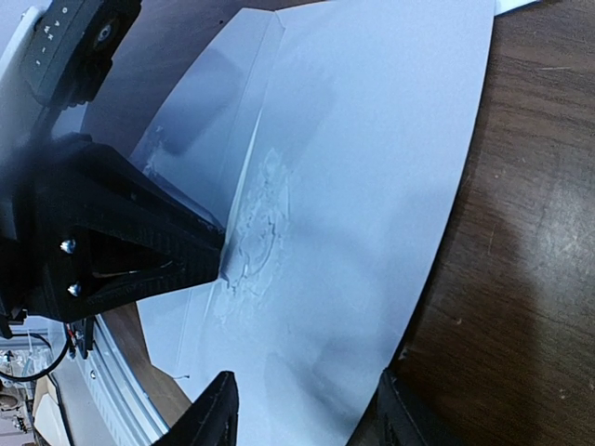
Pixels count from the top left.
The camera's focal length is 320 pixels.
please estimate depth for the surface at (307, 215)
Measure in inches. 4.5 inches
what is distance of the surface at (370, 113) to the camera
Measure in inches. 4.1 inches
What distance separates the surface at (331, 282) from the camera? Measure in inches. 4.2 inches
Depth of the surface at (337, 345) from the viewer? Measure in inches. 4.1 inches
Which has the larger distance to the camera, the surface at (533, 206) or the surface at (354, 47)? the surface at (354, 47)
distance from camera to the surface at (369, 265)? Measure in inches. 3.9 inches
